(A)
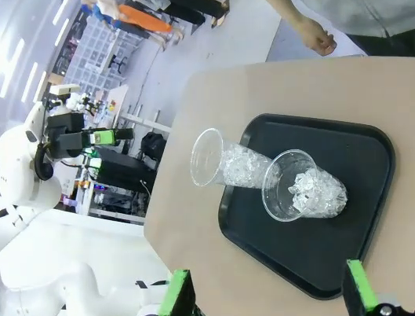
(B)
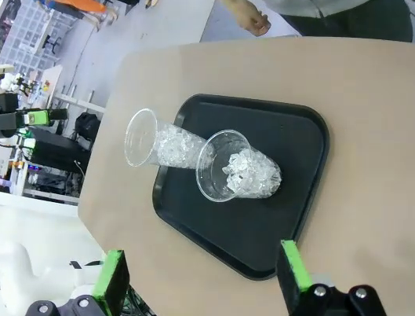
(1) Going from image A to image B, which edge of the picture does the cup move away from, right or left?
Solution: right
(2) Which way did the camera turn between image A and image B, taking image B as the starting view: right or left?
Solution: left
